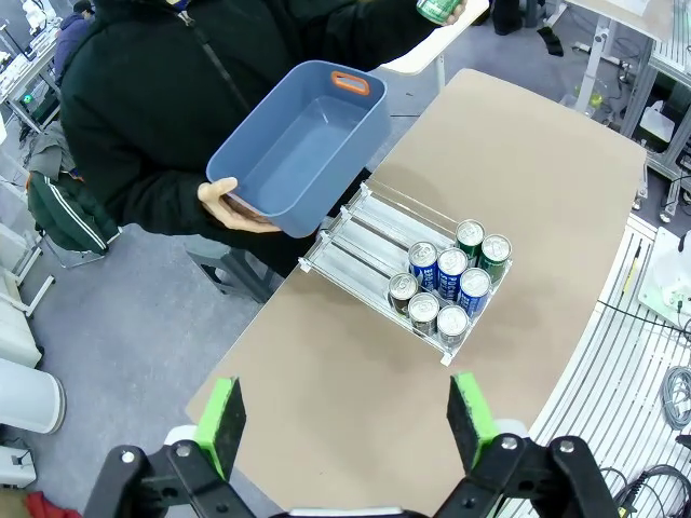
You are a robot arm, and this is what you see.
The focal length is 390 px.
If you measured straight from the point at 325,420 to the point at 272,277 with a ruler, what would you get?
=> The distance is about 1210 millimetres.
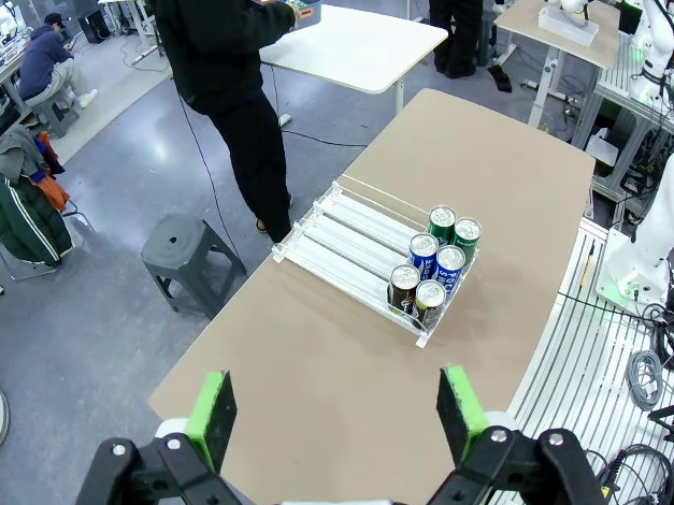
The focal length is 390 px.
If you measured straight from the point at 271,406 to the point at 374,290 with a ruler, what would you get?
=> The distance is about 311 millimetres.
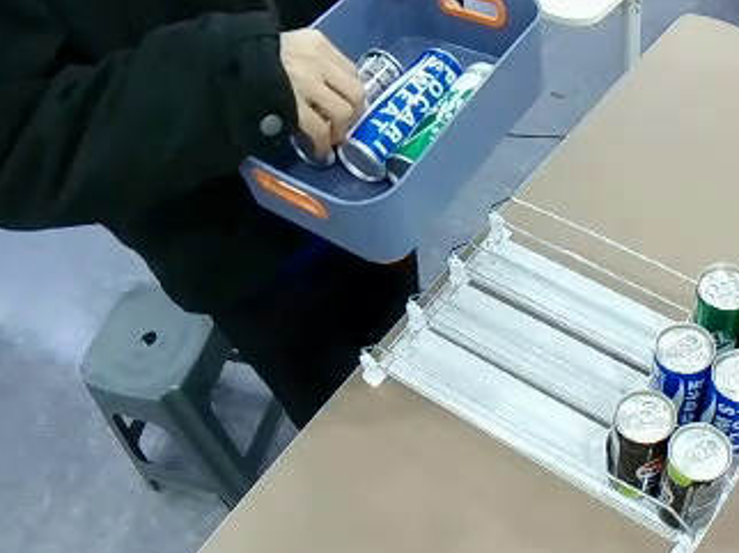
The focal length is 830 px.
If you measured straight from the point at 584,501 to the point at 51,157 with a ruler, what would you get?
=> The distance is about 568 millimetres.
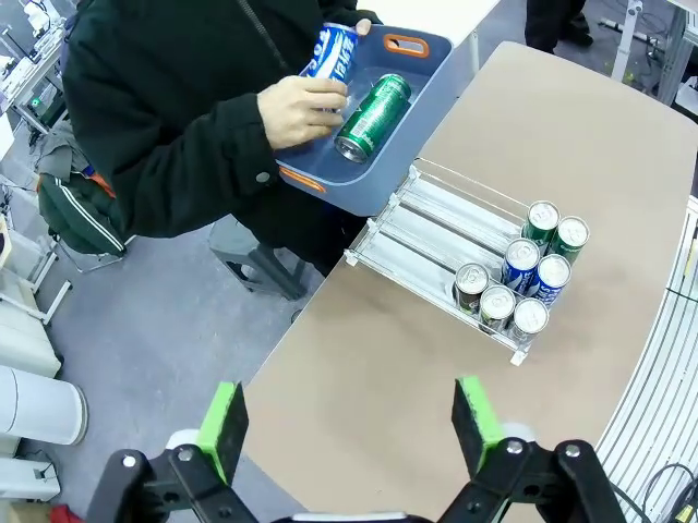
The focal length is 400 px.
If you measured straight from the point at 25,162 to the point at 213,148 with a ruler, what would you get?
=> The distance is about 4813 millimetres.
